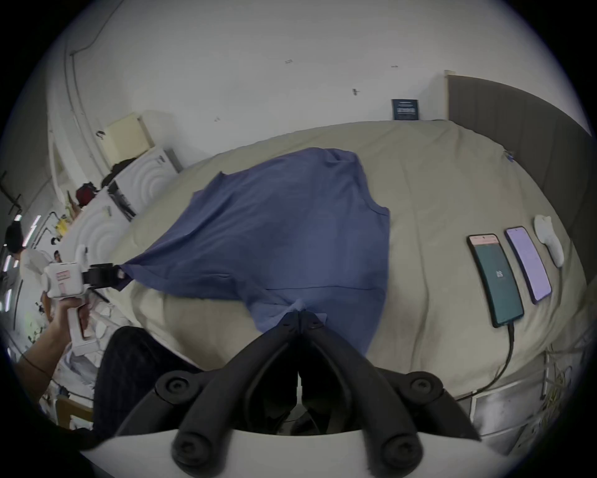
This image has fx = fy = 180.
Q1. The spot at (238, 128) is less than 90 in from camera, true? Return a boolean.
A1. True

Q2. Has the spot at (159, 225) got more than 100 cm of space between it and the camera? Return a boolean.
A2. False

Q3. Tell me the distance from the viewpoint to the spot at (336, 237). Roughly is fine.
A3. I'd estimate 29 cm.

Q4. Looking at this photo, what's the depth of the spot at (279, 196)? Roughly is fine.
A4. Roughly 41 cm from the viewpoint.

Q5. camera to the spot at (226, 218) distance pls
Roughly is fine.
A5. The depth is 41 cm.

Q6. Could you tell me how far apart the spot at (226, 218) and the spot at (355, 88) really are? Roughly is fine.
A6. I'd say 104 cm.

